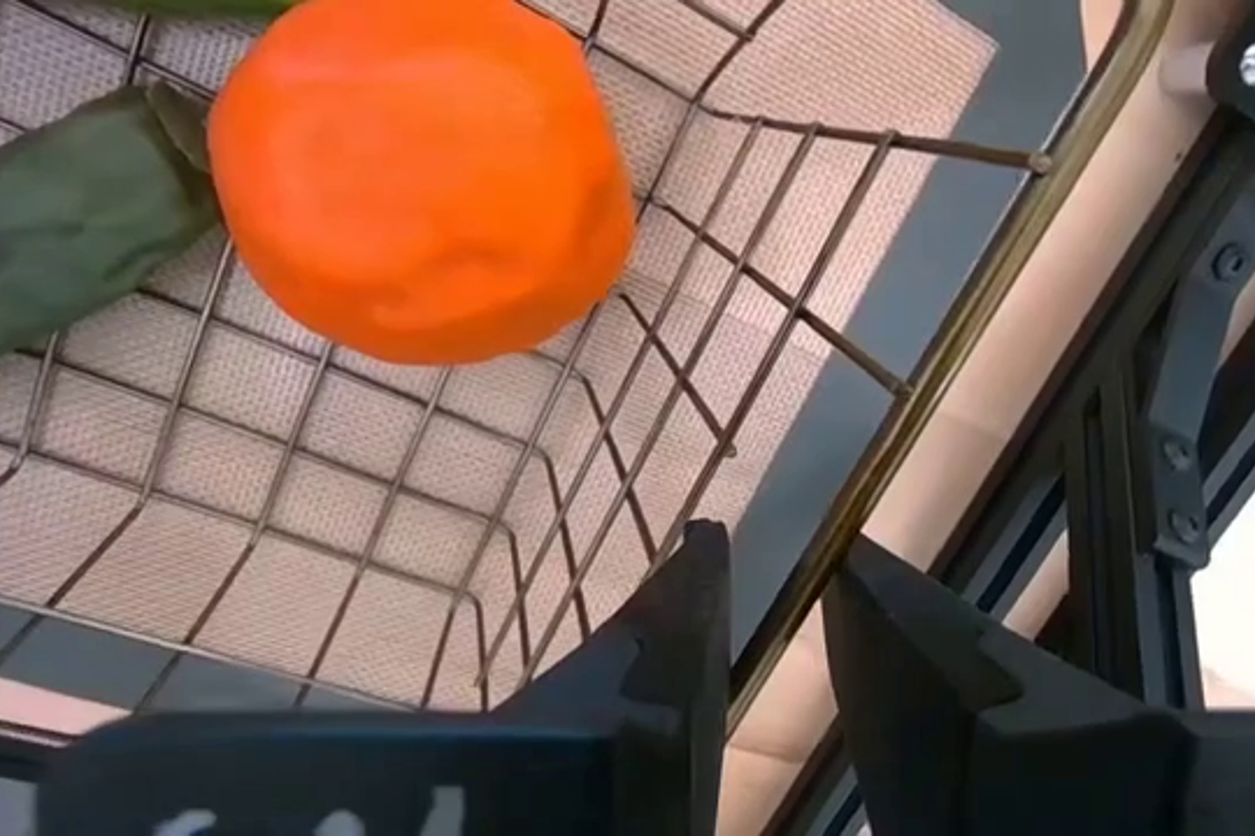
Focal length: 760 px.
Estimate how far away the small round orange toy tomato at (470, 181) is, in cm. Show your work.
Physical span ≈ 6.9 cm
Opposite edges: (217, 181), (628, 181)
Apparent span = 628 - 217 = 411 px
Distance from the camera = focal length × physical span / apparent span = 760 × 6.9 / 411 = 12.8 cm
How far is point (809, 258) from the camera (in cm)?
20.5
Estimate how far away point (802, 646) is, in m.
0.253
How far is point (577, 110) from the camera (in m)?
0.128
